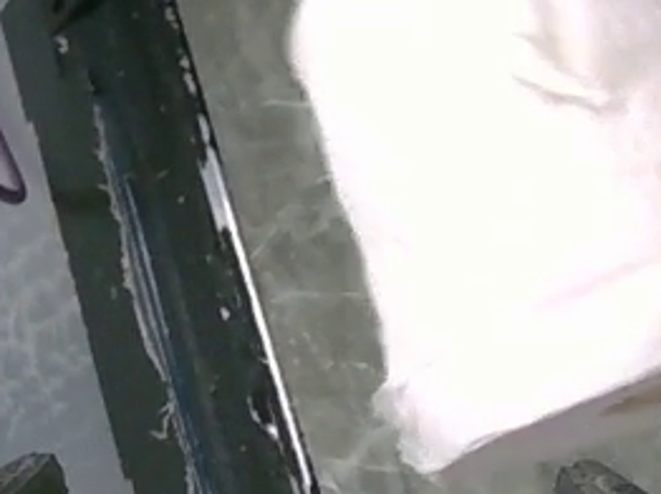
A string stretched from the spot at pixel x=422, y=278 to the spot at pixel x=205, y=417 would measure 9 inches.
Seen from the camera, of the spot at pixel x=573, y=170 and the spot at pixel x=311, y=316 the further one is the spot at pixel x=311, y=316.
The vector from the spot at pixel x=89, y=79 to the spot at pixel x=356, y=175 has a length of 12 inches.
